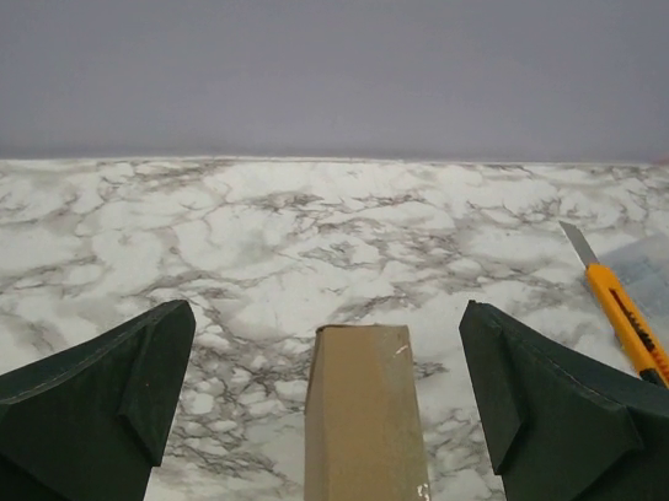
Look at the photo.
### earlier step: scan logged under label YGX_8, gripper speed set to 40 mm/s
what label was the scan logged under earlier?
the scan was logged under label YGX_8.

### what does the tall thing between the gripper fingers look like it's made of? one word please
cardboard

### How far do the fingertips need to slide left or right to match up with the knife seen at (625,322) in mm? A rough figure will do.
The off-center distance of the knife seen at (625,322) from the gripper centerline is 224 millimeters to the right.

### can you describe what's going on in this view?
two dark gripper fingers reach in from the left and right over a white surface with grey marble veining. a brown box-like object stands between them, and a cutter with its blade out lies off to the right near something see-through. a plain greyish wall or panel fills the background.

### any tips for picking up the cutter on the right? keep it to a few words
grip the handle, avoid the blade

